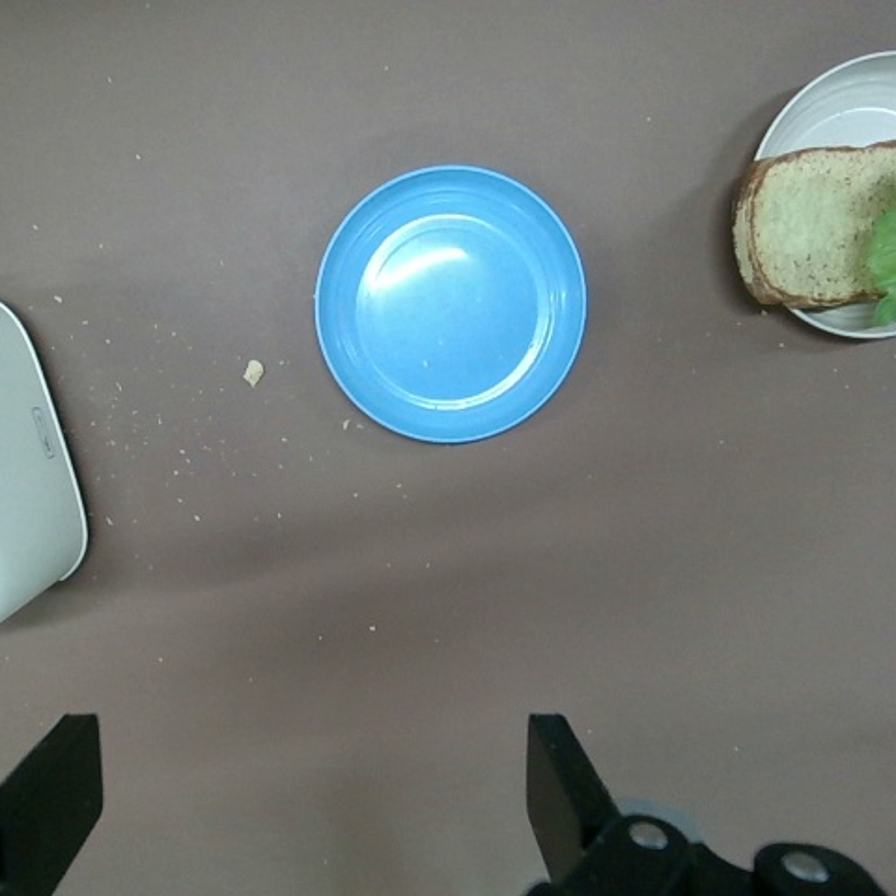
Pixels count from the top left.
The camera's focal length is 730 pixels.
1. is the blue plate over 0.26 m wide
Nope.
2. How far is it from the blue plate seen at (450, 290) over to the slice seen at (811, 204), in meters? A rough figure will do.
Somewhere around 0.26 m.
3. How far does the camera sit from the slice seen at (811, 204), in meters? A rough figure will do.
It's 0.50 m away.
4. how far away is the blue plate from the camera in this shot
Answer in meters. A rough figure will do.
Estimated at 0.54 m.
